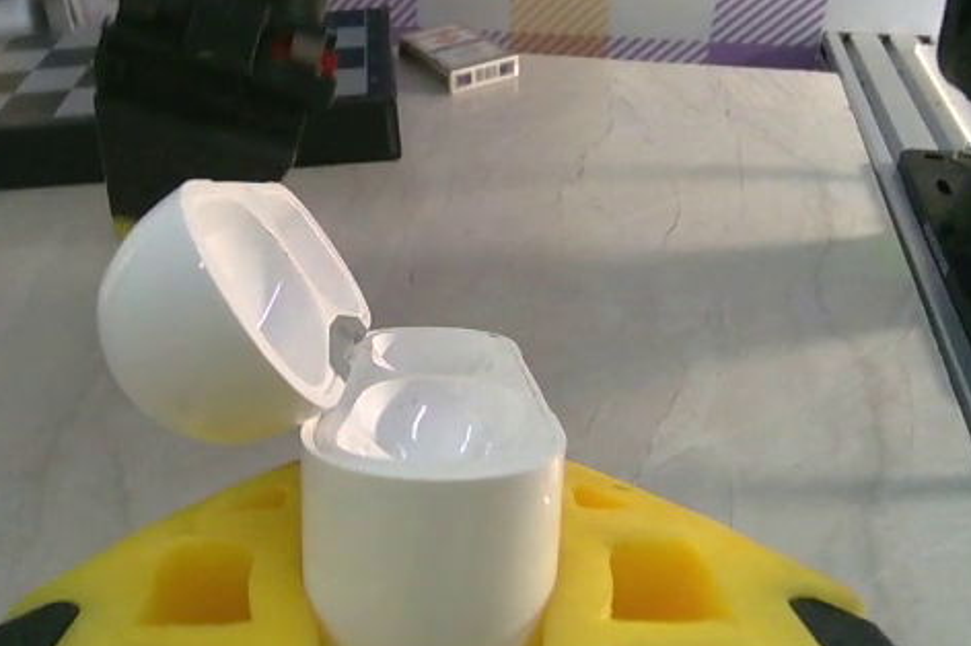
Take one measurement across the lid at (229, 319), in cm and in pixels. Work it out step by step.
True span ≈ 2.0 cm
Edge pixels: (156, 209), (298, 423)
Span in the image = √((298 - 156)² + (423 - 209)²) = 257 px
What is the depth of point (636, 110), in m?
0.567
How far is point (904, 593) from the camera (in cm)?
26.3
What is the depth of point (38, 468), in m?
0.326
